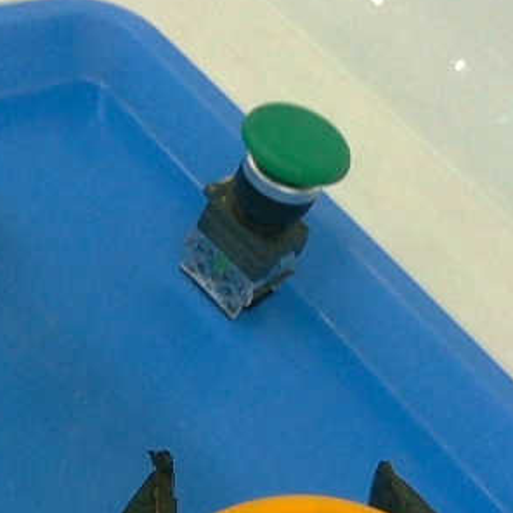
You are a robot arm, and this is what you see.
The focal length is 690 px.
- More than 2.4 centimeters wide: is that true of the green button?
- yep
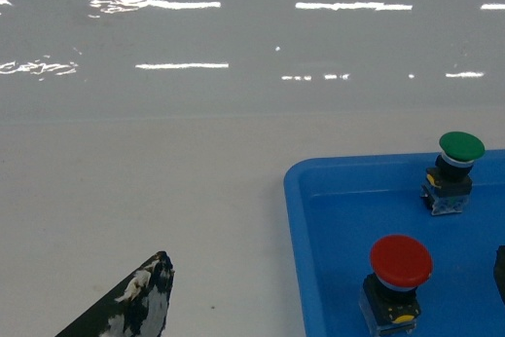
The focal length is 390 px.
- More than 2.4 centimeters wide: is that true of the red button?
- yep
